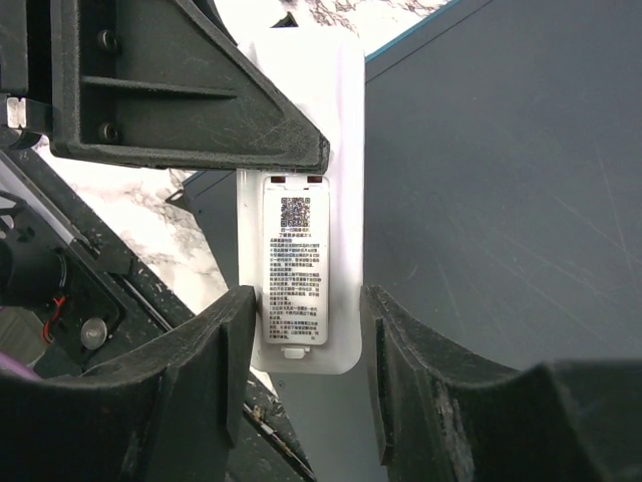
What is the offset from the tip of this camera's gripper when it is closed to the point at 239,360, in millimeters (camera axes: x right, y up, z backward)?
(-20, -16, 29)

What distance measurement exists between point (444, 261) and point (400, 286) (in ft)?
0.114

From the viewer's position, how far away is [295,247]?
0.141m

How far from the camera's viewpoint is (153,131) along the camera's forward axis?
0.136 m

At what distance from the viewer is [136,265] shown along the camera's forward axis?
400 mm

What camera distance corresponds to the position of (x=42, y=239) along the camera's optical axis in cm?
41.7

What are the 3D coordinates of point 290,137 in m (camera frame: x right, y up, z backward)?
(-0.011, 0.035, -0.132)

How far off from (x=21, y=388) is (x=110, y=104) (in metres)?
0.121

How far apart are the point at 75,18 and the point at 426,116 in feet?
0.766

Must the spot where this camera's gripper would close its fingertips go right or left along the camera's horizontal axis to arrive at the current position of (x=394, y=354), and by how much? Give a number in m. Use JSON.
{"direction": "right", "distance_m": 0.021}

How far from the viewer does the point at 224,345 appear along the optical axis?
4.06 inches

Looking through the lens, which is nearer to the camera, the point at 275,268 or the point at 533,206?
the point at 275,268

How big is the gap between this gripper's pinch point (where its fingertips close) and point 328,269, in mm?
14

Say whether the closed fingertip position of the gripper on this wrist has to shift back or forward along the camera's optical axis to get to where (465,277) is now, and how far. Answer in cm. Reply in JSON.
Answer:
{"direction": "forward", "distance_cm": 11.7}

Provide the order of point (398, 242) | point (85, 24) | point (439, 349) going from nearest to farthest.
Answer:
point (439, 349) → point (85, 24) → point (398, 242)

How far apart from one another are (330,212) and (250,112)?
4.4 centimetres

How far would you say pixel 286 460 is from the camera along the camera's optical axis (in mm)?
319

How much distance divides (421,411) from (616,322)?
240 millimetres

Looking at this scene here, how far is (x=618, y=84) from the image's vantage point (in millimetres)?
263

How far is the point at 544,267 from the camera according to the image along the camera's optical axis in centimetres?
25.4

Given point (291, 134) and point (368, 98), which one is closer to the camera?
point (291, 134)

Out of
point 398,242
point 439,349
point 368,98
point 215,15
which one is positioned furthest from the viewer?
point 368,98

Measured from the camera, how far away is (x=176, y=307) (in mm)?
376

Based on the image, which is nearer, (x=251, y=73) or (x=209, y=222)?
(x=251, y=73)

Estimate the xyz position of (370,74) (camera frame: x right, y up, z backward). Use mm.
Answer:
(37, 134, -313)

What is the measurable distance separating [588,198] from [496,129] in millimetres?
76

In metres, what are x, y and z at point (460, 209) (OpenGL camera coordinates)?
(0.096, 0.024, -0.275)
